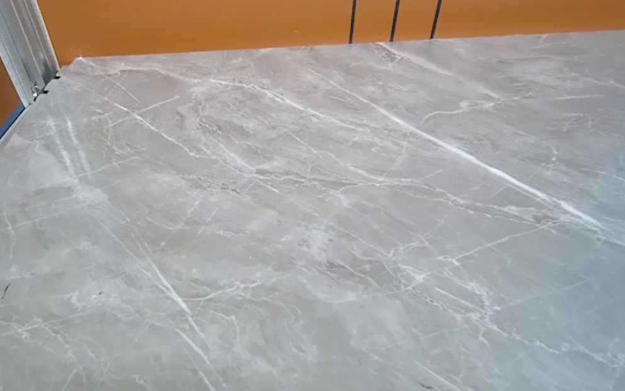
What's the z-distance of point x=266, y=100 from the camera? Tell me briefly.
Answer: About 0.346 metres.
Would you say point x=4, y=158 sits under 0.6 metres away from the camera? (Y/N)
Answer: Y
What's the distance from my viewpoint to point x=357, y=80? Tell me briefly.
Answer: I'd say 0.366 metres.
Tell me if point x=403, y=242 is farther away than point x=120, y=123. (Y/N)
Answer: N
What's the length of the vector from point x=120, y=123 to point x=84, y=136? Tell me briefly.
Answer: Approximately 0.030 metres.
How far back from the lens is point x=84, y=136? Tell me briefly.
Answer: Its depth is about 0.308 metres.
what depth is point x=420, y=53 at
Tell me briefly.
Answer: Maybe 0.398 metres.
